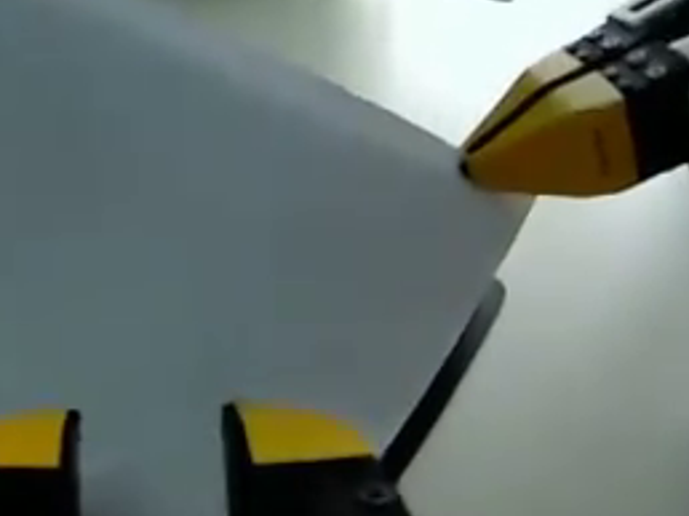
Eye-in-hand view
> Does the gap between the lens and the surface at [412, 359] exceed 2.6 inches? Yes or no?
Yes.
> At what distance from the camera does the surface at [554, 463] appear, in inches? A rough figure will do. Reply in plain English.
Close to 7 inches.
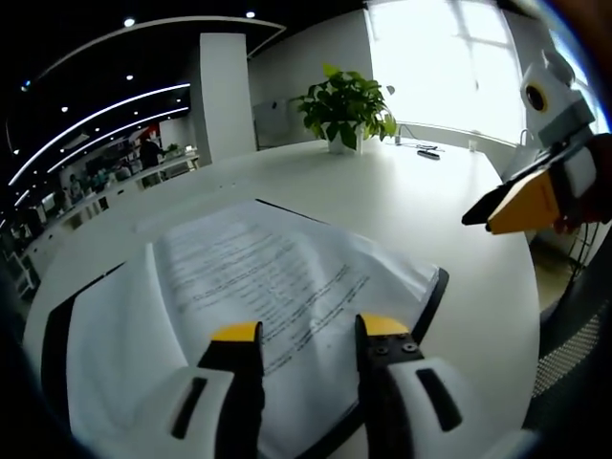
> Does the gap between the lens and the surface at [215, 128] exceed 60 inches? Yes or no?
Yes.
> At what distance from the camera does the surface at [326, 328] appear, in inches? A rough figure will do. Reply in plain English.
Close to 4 inches.
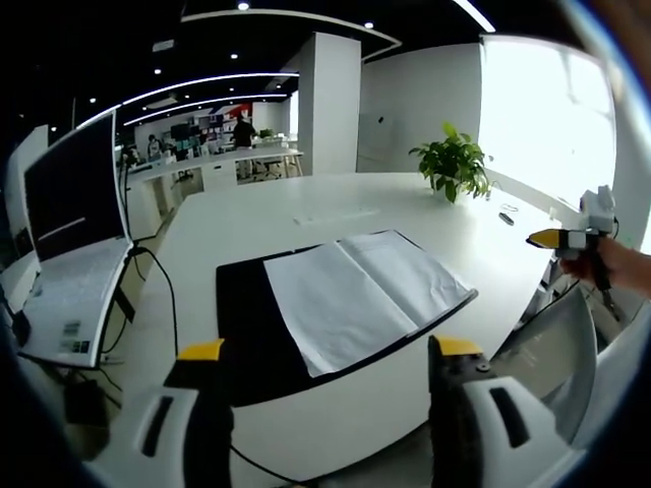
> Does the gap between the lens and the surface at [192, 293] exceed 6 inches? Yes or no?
Yes.
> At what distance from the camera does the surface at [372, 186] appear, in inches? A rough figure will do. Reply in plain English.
Close to 41 inches.
